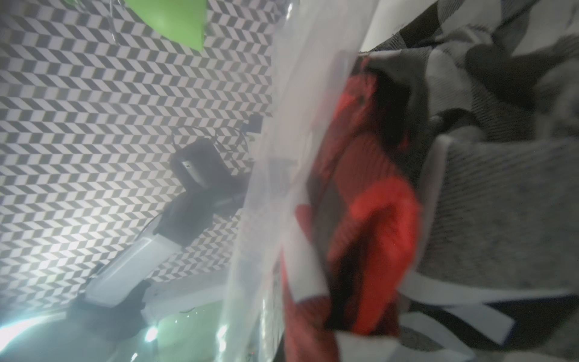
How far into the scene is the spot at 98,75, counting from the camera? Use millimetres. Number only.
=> 448
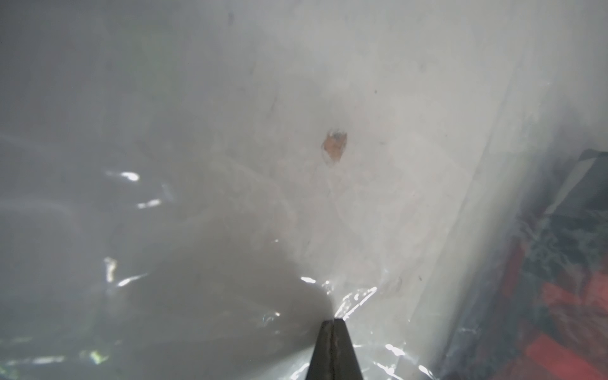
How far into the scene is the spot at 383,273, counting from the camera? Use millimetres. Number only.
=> 109
